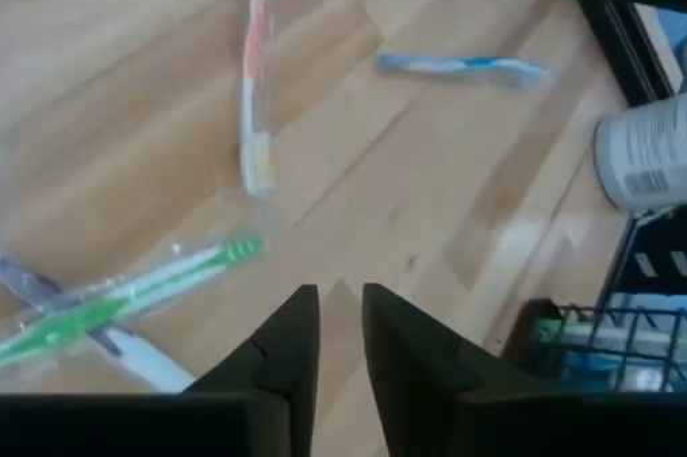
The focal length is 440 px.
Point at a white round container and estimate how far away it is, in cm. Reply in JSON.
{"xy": [663, 143], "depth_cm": 39.6}
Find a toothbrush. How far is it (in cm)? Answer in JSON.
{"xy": [56, 330], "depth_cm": 17.3}
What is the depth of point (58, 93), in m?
0.193
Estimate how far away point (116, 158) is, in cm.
20.3
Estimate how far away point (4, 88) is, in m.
0.182
